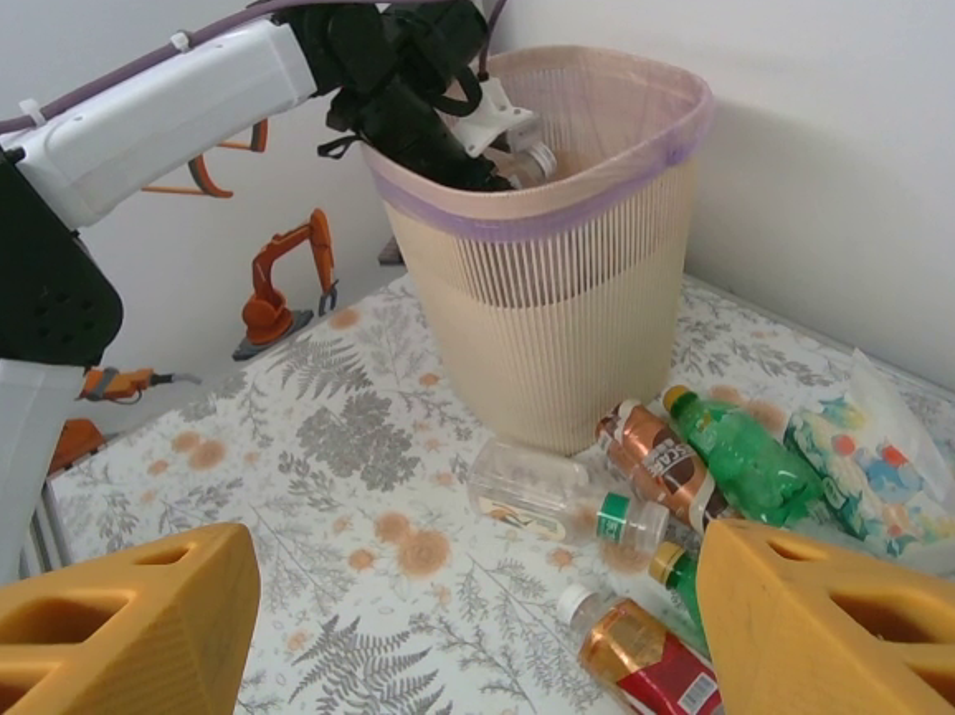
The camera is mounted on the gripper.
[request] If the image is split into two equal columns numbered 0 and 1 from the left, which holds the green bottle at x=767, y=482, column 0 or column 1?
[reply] column 1
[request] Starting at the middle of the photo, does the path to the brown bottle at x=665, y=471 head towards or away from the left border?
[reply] away from
